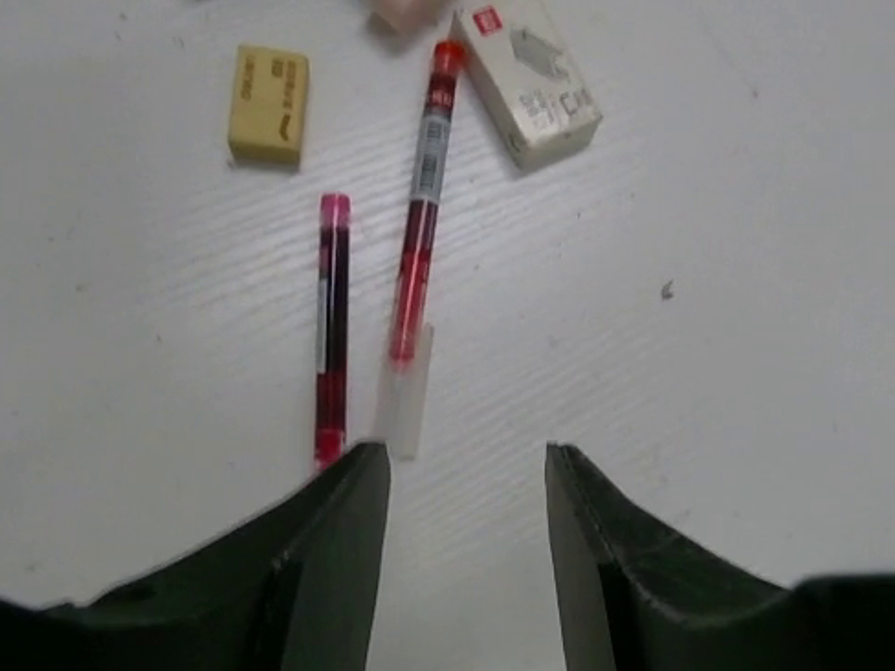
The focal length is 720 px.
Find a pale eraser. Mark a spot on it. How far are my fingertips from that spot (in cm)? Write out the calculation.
Where the fingertips would meet: at (464, 455), depth ≈ 14.9 cm
Pale eraser: at (521, 68), depth ≈ 23.9 cm
Ahead = object depth - fingertip depth = 23.9 - 14.9 = 9.0 cm
Right of the fingertips ≈ 1.5 cm
Down from the fingertips ≈ -11.9 cm
Distance = √(ahead² + right² + down²) = √(9.0² + 1.5² + (-11.9)²) = 15.0 cm
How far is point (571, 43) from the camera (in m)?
0.260
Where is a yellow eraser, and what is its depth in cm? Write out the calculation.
Pixel: (270, 96)
Edges: (262, 159), (275, 50)
Span in the image = √((275 - 262)² + (159 - 50)²) = 110 px
Physical span ≈ 3.5 cm
Distance from the camera = focal length × physical span / span in the image = 720 × 3.5 / 110 = 22.9 cm
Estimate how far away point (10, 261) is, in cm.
21.6
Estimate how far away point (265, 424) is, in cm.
22.5
